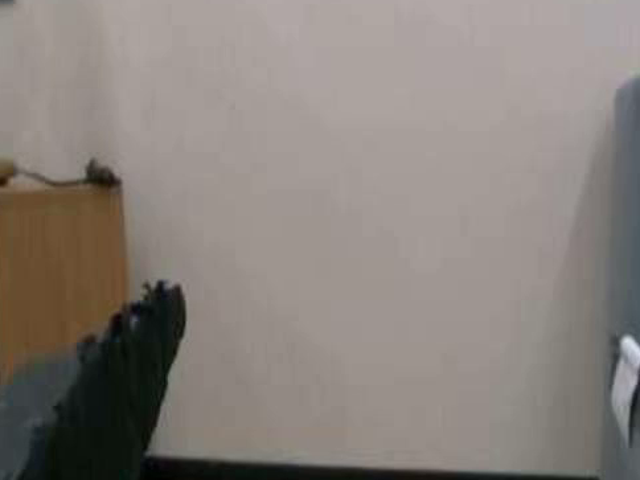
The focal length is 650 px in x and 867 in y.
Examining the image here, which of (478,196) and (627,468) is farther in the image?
(478,196)

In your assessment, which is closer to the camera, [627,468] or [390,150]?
[627,468]

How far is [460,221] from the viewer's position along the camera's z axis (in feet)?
3.696

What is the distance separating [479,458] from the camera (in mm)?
1146

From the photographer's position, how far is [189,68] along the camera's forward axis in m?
1.203

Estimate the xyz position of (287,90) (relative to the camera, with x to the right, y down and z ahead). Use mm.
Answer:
(-53, -195, 1172)

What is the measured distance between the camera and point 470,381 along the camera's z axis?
1.140 m

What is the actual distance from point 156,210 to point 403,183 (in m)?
0.454

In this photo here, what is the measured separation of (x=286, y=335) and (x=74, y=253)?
0.377 meters

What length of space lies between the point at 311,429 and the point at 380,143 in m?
0.414

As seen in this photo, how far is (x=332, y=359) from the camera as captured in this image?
3.887 feet

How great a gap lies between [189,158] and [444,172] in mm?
459

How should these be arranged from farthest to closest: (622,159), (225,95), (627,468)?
(225,95)
(622,159)
(627,468)

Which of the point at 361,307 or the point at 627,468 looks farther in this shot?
the point at 361,307

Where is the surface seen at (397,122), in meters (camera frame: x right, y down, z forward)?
(0.138, -0.153, 1.138)

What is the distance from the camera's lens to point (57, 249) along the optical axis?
0.958 metres

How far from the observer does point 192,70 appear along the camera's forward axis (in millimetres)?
1203

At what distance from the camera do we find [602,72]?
3.492 feet

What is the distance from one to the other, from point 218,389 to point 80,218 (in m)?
0.358

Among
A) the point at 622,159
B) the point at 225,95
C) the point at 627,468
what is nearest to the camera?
the point at 627,468

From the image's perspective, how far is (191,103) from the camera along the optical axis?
1.206 metres

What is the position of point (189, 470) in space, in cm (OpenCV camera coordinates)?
(-24.5, 33.1, 124.2)

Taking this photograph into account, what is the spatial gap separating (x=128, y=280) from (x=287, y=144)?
0.357 m
